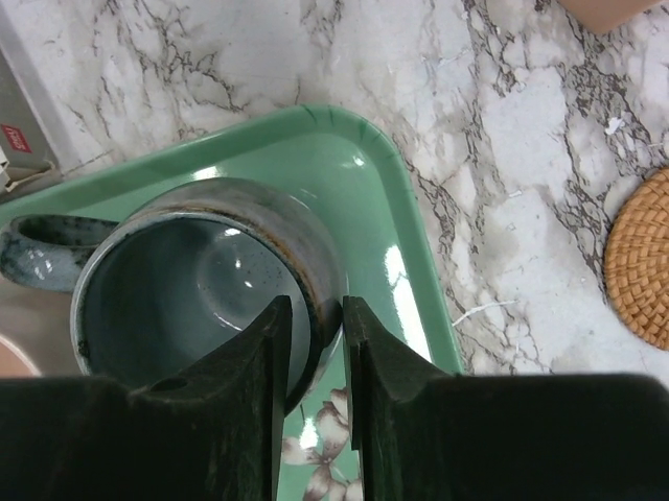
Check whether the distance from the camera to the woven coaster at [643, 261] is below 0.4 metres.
Yes.

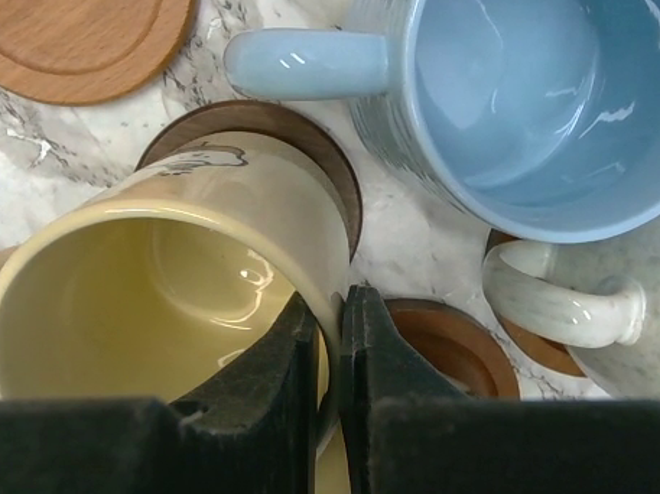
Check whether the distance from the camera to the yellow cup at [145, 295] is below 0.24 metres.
Yes.

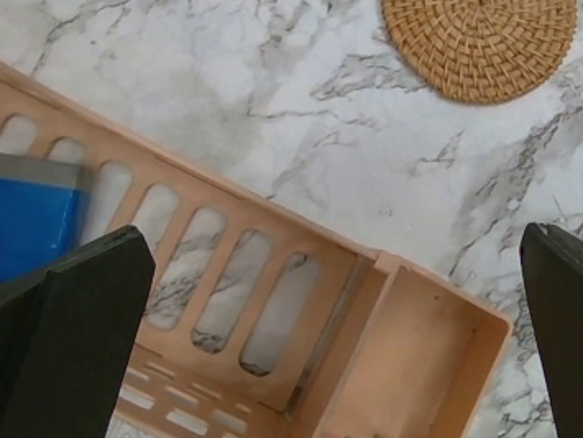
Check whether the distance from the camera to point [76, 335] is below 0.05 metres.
No.

